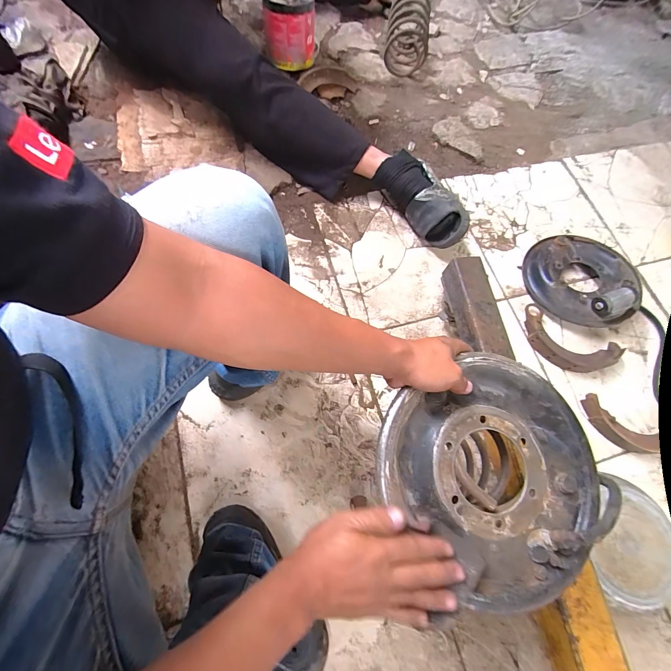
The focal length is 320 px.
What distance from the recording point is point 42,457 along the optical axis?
272 millimetres

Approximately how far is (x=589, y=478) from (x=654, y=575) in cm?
30.0

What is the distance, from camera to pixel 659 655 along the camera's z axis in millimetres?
567

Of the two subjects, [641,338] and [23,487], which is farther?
[641,338]

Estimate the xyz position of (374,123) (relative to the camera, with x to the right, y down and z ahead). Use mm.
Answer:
(120, -647, 990)

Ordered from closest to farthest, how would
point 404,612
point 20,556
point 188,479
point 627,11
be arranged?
point 20,556 < point 404,612 < point 188,479 < point 627,11

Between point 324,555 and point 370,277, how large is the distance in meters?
0.62

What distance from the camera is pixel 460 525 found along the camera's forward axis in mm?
354

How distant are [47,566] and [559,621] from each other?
0.61 metres

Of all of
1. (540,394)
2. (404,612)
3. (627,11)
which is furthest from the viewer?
(627,11)

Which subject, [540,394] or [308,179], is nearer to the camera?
[540,394]

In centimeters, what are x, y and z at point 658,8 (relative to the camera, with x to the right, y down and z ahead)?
(123.5, -125.3, 124.2)

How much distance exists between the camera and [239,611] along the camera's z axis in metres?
0.26

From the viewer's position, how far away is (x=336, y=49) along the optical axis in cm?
110.0

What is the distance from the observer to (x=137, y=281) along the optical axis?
20.7 centimetres

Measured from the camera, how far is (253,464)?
25.00 inches

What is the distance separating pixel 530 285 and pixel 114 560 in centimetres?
92.0

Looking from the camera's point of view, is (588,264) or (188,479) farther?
(588,264)

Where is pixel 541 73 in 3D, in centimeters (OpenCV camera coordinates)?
(72.0, -91.4, 113.2)

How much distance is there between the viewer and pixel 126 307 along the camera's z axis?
20.9 centimetres

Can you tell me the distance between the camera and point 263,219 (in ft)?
0.96

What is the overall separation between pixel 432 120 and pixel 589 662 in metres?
1.23

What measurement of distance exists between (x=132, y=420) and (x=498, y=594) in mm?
409
